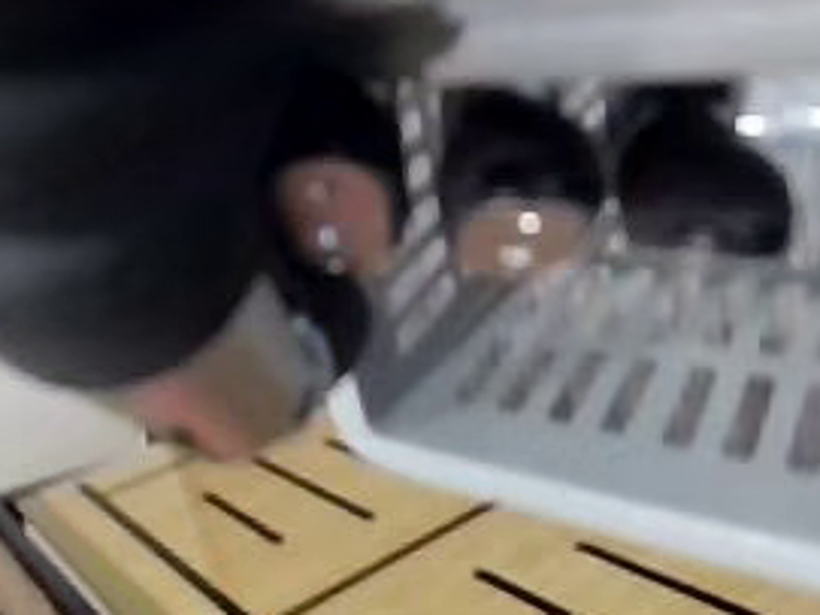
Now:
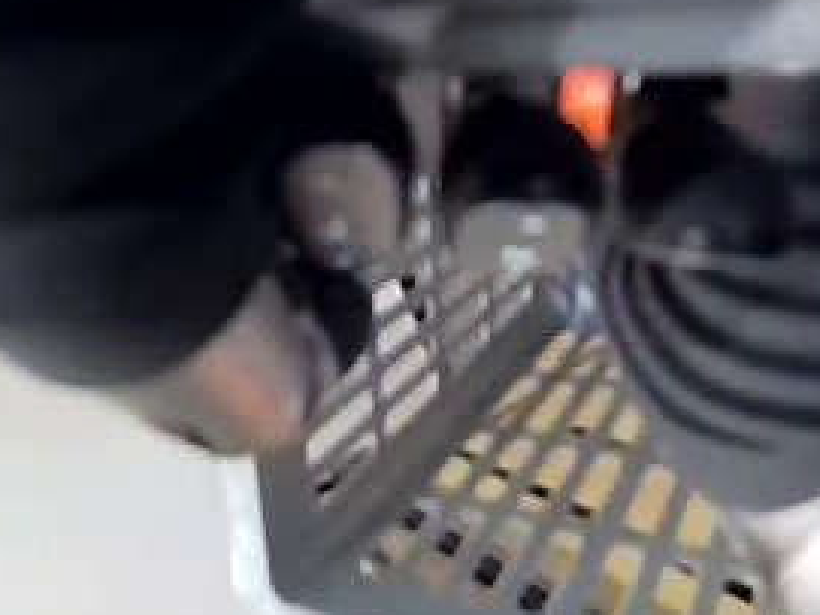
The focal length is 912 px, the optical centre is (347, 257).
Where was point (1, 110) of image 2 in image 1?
on the gripper
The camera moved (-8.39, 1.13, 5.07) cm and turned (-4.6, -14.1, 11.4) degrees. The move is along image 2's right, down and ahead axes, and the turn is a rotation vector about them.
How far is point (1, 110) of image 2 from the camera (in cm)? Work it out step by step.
Match in image 1: it moves with the camera, so can't triangulate
Depth by eye ≈ 5.9 cm
